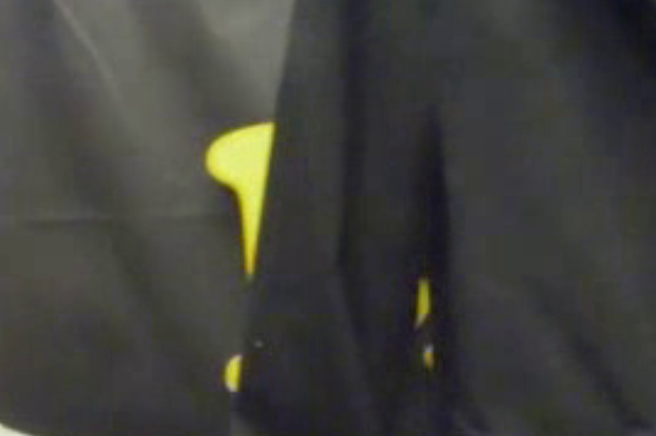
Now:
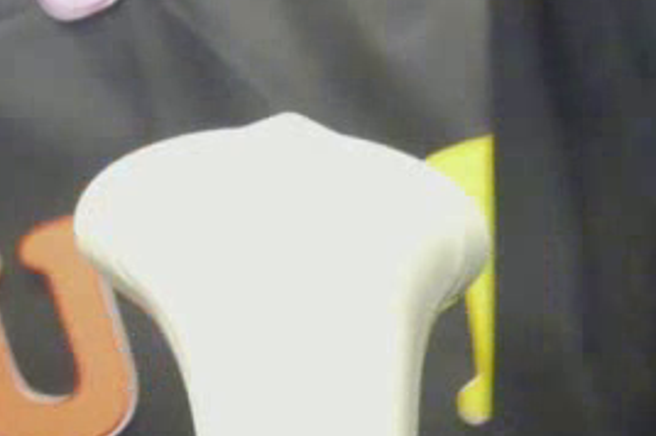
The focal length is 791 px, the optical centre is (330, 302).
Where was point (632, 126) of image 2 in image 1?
[409, 64]
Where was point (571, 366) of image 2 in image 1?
[327, 284]
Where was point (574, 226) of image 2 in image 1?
[341, 150]
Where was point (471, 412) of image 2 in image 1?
[230, 382]
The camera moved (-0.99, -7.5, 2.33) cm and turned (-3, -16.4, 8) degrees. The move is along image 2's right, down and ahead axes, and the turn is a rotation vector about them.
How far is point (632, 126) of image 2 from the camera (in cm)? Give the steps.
Match in image 1: (409, 64)
Lens distortion: too large to triangulate
Depth ≈ 31.0 cm
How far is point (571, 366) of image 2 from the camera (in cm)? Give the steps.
Match in image 1: (327, 284)
Lens distortion: too large to triangulate
Depth ≈ 35.9 cm
